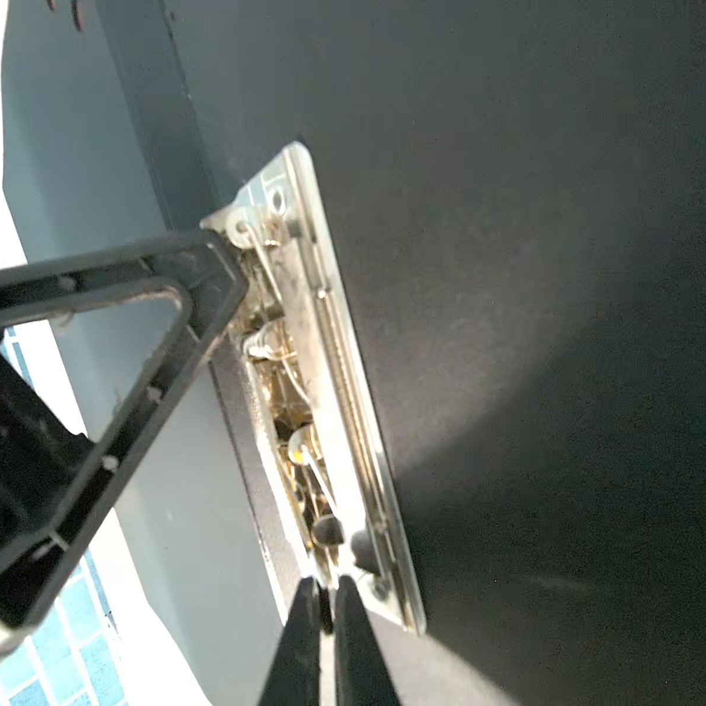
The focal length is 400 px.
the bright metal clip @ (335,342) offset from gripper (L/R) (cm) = right 0.4
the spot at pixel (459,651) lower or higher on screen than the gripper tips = lower
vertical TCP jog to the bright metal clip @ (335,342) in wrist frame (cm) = up 5.5
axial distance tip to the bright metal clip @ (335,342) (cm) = 1.4
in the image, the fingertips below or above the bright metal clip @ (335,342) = below
